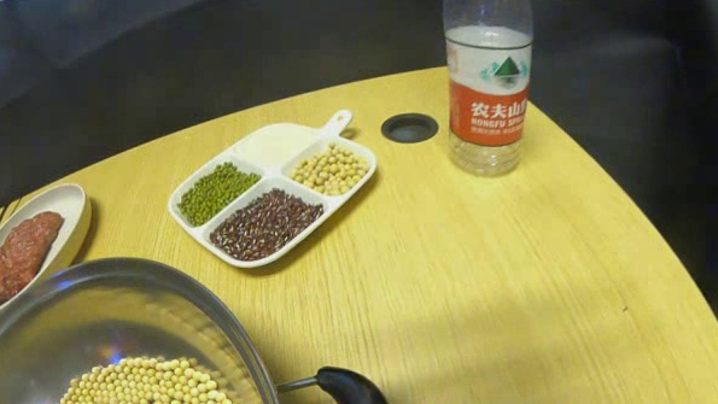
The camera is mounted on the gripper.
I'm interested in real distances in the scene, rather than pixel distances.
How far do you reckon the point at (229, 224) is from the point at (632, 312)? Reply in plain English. approx 300 millimeters
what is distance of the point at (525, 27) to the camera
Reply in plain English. Depth: 218 millimeters.
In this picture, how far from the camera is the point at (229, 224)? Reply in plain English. 293 millimeters.
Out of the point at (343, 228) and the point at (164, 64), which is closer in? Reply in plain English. The closer one is the point at (343, 228).
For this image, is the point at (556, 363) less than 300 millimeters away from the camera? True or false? true
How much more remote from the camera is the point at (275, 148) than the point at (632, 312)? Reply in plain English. 179 millimeters behind.
